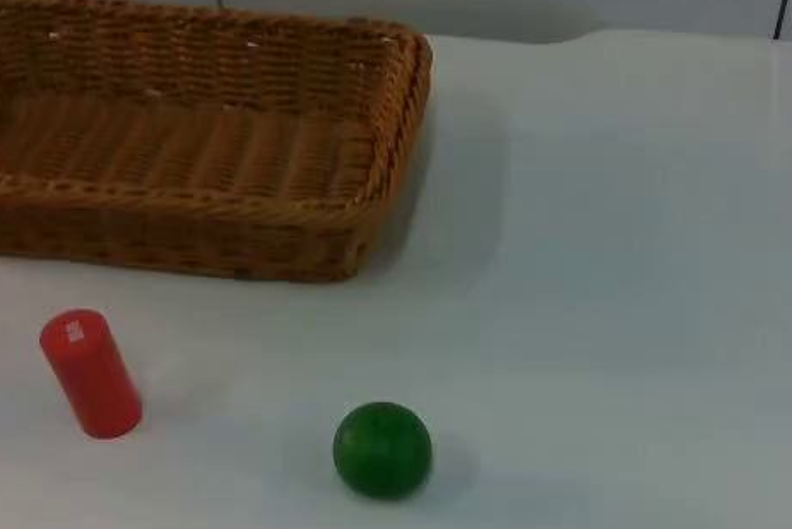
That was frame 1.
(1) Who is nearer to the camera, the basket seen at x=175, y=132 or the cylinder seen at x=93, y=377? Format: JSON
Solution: {"estimate": "cylinder"}
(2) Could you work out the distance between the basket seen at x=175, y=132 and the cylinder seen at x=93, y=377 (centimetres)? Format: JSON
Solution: {"estimate_cm": 24.8}
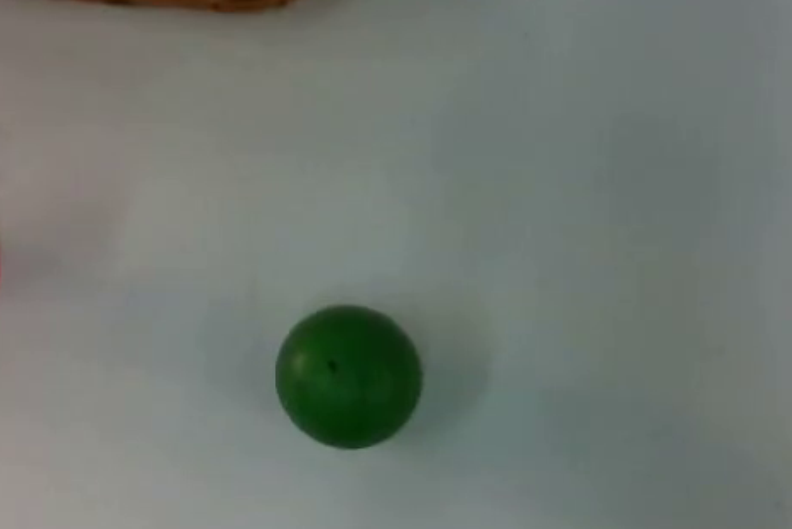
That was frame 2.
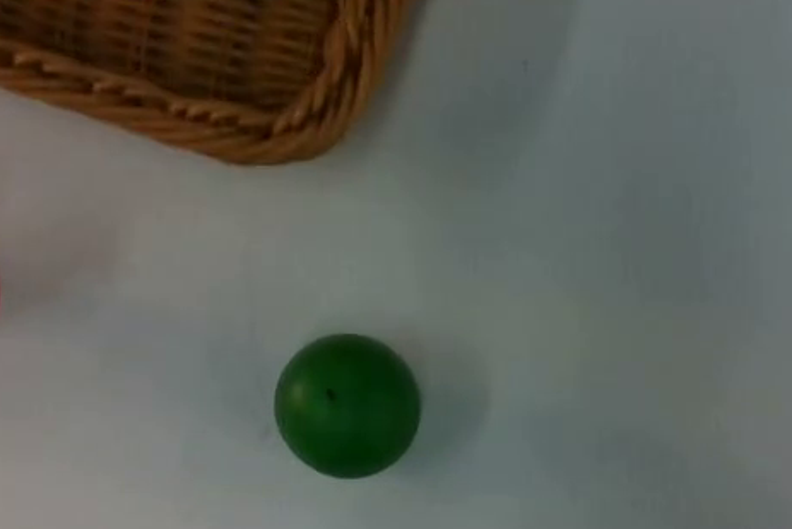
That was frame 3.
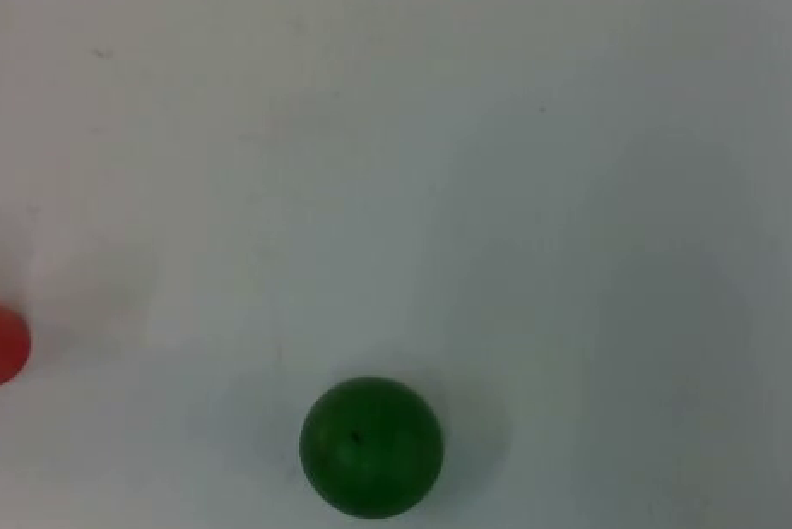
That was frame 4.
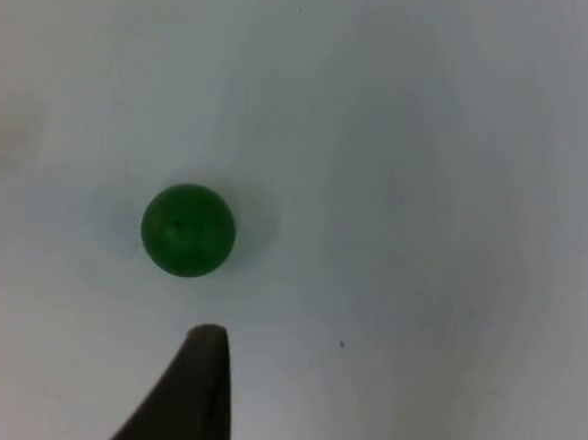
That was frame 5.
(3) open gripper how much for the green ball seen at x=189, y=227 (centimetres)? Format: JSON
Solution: {"estimate_cm": 4.4}
